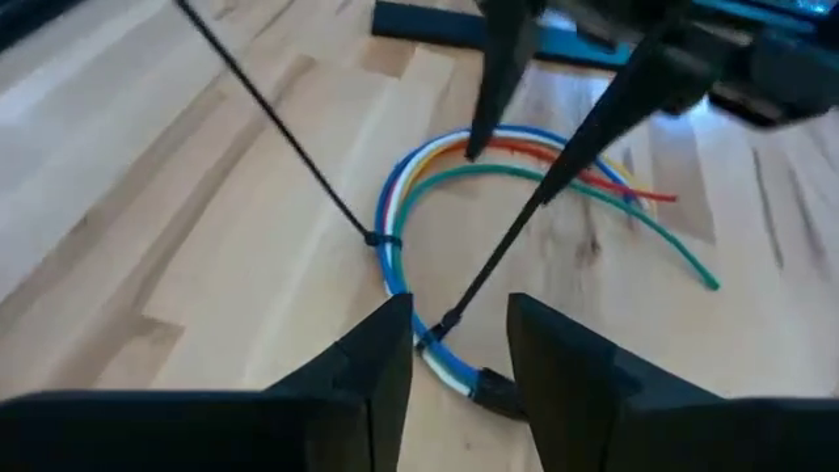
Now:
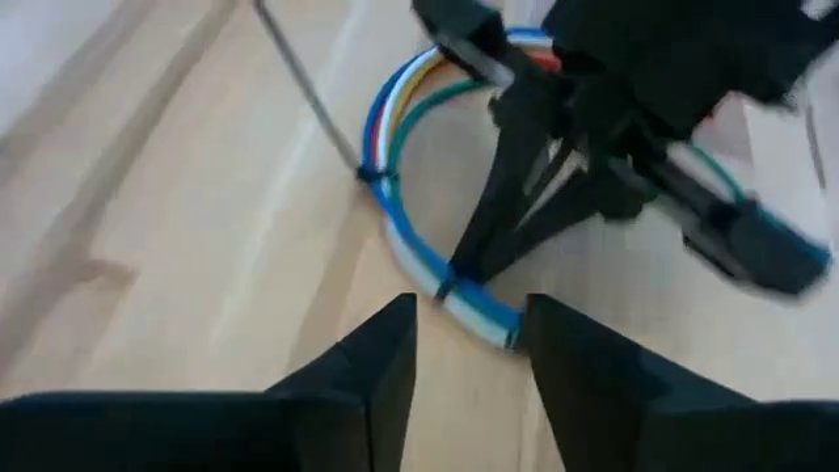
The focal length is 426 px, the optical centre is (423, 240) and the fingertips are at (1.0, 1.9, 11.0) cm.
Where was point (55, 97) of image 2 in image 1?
[129, 182]
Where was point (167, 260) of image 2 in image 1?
[208, 319]
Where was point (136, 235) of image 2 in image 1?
[186, 300]
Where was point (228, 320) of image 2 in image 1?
[256, 369]
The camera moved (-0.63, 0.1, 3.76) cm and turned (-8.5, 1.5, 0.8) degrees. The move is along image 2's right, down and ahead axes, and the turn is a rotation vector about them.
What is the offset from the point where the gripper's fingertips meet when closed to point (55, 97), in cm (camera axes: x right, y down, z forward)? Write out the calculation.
Same point in image 1: (129, 182)
Lens distortion: small
With the camera's turn undone = (129, 182) rotated by (8.5, -1.5, -0.8) degrees = (101, 118)
Parallax in x = 101 - 55 = 46 px
Pixels from centre = 101 - 423 = -322 px
Depth = (focal length * move right - pixels from centre * move ahead) / parallax = (426 * (-0.63) - (-322) * 3.76) / 46 = (-268.38 - (-1210.72)) / 46 = 942.34 / 46 = 20.5 cm
Right of the camera ~ -17.9 cm
Down from the camera ~ -7.0 cm
Offset = (right, down, depth) - fingertips = (-17.9, -7.0, 20.5) - (1.0, 1.9, 11.0) = (-18.9, -8.9, 9.5) cm
Is that point where the fingertips would close? no
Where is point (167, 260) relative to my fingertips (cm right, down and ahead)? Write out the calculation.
Same point in image 1: (208, 319)
Lens distortion: small
With the camera's turn undone = (208, 319) rotated by (8.5, -1.5, -0.8) degrees = (198, 259)
Parallax in x = 198 - 167 = 31 px
Pixels from centre = 198 - 423 = -225 px
Depth = (focal length * move right - pixels from centre * move ahead) / parallax = (426 * (-0.63) - (-225) * 3.76) / 31 = (-268.38 - (-846)) / 31 = 577.62 / 31 = 18.6 cm
Right of the camera = (x - centre x) * depth / focal length = (167 - 423) * 18.6 / 426 = -11.2 cm
Down from the camera = (y - centre y) * depth / focal length = (260 - 240) * 18.6 / 426 = 0.9 cm
Offset = (right, down, depth) - fingertips = (-11.2, 0.9, 18.6) - (1.0, 1.9, 11.0) = (-12.2, -1.0, 7.6) cm
Is that point where the fingertips would close? no
